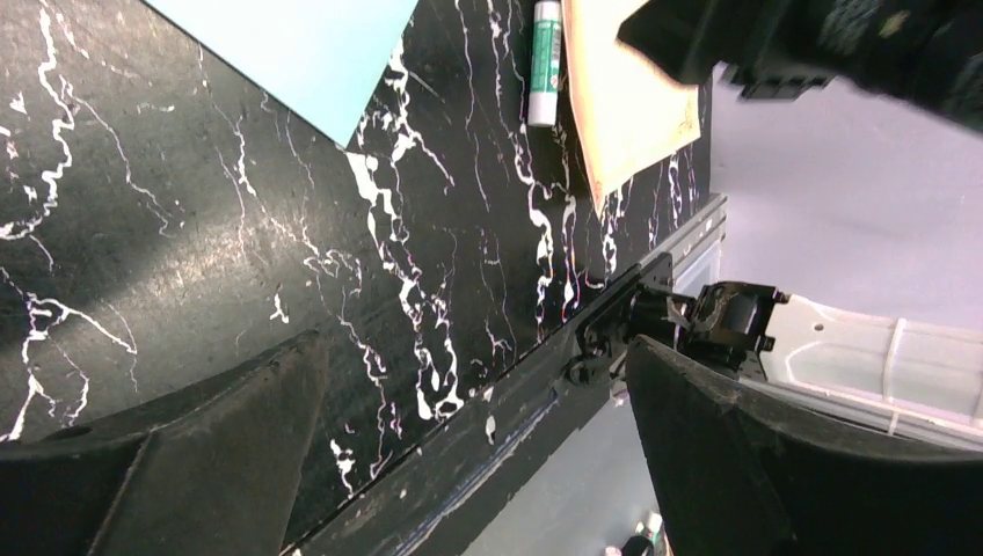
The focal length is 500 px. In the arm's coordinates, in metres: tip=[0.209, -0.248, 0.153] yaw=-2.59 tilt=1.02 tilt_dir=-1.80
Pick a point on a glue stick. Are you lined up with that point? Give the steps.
Glue stick: at (547, 37)
Where the gripper would land if it went straight down: (256, 276)
Gap right in the picture ≈ 0.206 m
Gap up in the picture ≈ 0.139 m
Picture right, in the arm's axes = (cos(yaw), sin(yaw)) = (cos(-2.59), sin(-2.59)) = (-0.852, -0.524)
Picture up, in the arm's axes = (-sin(yaw), cos(yaw)) = (0.524, -0.852)
Move = gap right * picture right + gap up * picture up = 0.206 * (-0.852, -0.524) + 0.139 * (0.524, -0.852) = (-0.103, -0.226) m
Goal = tip + move = (0.209, -0.248) + (-0.103, -0.226) = (0.106, -0.474) m
Distance to move = sqrt((-0.103)^2 + (-0.226)^2) = 0.248 m
Lined up (within 0.02 m)? 0.248 >= 0.02, so no
